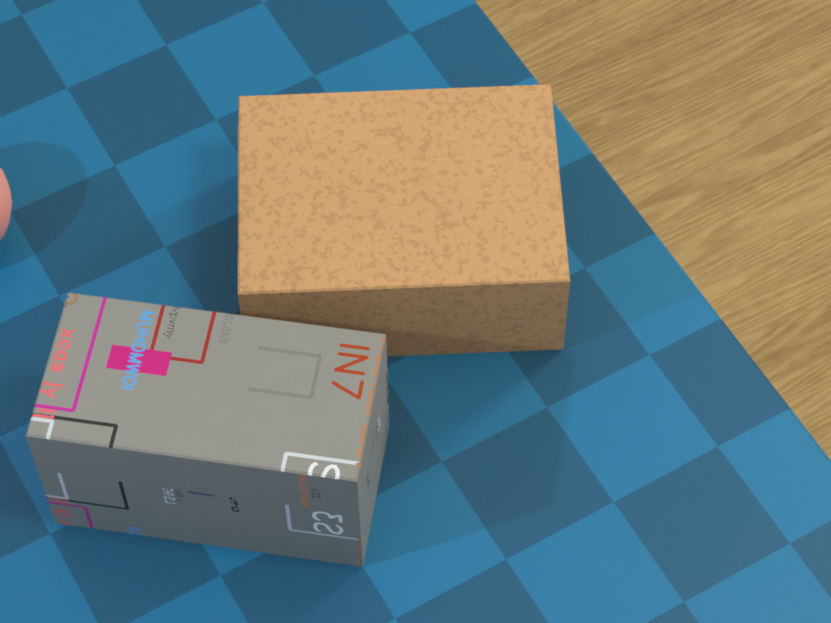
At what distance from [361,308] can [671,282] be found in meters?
0.14

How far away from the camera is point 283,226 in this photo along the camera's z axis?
851 millimetres

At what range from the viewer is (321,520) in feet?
2.62

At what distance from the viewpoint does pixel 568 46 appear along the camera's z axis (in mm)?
2063

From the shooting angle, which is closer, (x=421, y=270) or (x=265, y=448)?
(x=265, y=448)

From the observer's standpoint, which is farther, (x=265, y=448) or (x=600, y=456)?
(x=600, y=456)

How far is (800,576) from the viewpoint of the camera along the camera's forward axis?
0.83 metres

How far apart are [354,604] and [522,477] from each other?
0.288 ft

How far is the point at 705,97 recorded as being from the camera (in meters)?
2.03

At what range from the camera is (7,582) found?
827mm

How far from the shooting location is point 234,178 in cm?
93.1

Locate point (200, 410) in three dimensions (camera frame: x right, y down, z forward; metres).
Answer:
(-0.080, 0.037, 0.783)

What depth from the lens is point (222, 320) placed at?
0.80 m

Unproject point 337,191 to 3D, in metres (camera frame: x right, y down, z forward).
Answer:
(-0.032, -0.049, 0.861)

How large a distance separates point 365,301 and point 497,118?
0.10 m

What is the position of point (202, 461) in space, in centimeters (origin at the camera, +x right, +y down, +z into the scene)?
(-7.9, 5.5, 77.3)

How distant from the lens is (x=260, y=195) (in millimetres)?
860

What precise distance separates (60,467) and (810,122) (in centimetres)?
134.1

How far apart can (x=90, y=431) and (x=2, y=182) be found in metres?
0.15

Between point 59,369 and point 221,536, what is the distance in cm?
9.5
